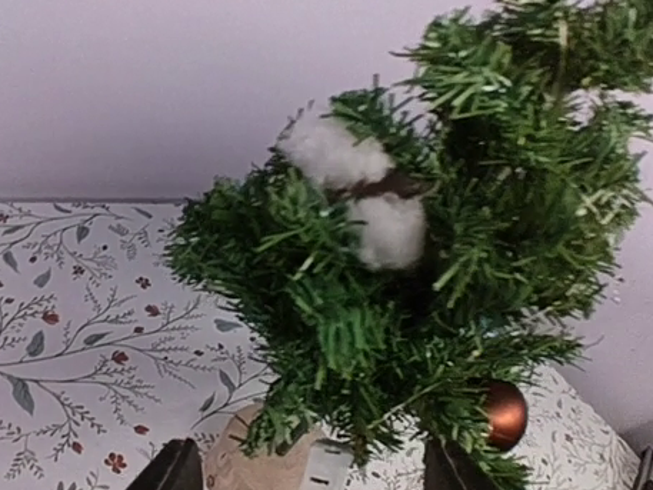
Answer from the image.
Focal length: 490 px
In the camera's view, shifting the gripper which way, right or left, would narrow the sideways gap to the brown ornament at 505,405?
Right

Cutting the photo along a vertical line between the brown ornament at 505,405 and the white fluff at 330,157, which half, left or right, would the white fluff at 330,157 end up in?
Left

